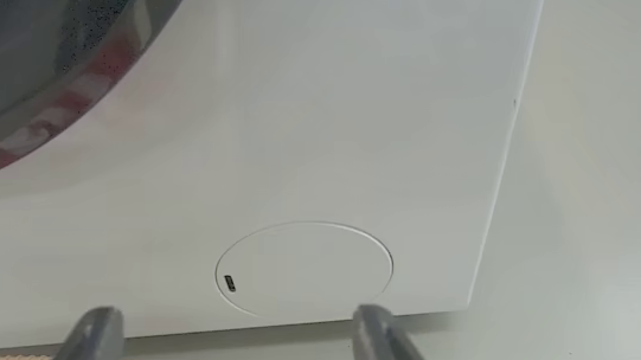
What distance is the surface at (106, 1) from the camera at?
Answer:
around 22.4 centimeters
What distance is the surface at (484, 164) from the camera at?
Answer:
around 33.4 centimeters
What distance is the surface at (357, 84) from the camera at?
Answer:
around 29.3 centimeters
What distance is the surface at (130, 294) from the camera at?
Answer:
around 38.5 centimeters
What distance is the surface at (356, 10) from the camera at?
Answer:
around 27.0 centimeters
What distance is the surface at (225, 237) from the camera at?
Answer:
around 35.5 centimeters
